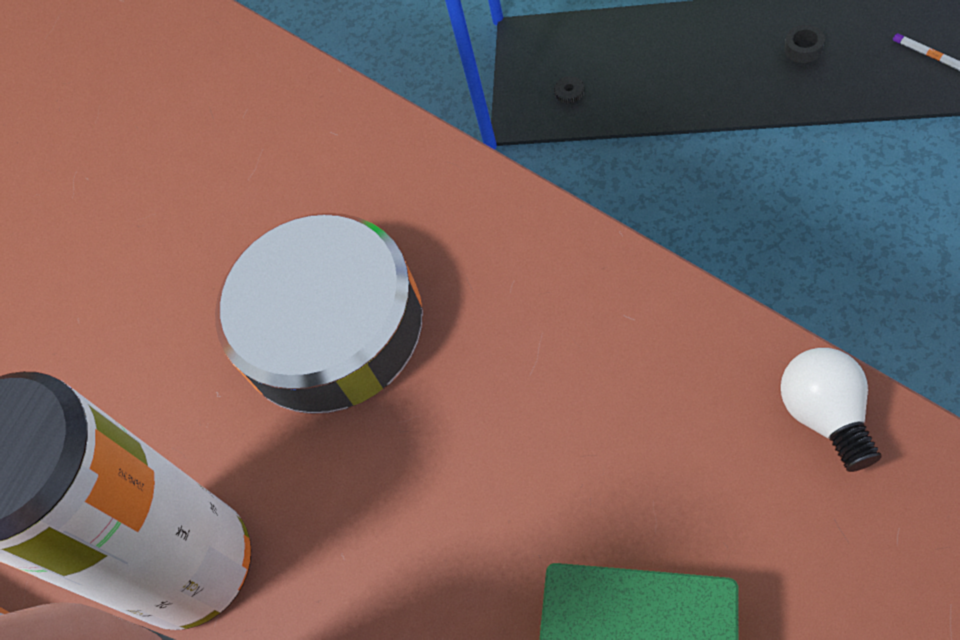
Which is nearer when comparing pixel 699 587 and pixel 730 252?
pixel 699 587

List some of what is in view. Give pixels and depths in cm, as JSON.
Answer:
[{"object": "can", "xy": [110, 511], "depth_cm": 28.9}]

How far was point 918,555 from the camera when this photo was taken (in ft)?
1.131

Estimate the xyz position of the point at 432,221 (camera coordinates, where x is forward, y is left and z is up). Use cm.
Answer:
(45.1, 2.2, 4.6)

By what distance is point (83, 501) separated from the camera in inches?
10.90

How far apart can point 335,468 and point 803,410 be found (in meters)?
0.188

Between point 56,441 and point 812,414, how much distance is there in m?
0.256

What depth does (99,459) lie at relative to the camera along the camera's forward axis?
0.281 metres

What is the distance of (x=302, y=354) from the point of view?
0.388 metres

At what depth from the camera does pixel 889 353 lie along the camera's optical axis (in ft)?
3.487

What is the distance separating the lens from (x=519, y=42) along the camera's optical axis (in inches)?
53.81

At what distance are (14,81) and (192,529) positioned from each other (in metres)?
0.341

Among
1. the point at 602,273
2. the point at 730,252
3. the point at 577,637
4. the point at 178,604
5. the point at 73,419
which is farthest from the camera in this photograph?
the point at 730,252

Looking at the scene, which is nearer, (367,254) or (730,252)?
(367,254)

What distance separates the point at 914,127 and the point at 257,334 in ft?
3.444

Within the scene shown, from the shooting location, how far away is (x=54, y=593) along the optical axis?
39.5 cm

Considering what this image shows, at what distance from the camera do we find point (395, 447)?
400 mm

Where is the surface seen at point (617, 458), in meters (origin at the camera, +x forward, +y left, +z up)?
(0.381, -0.055, -0.055)
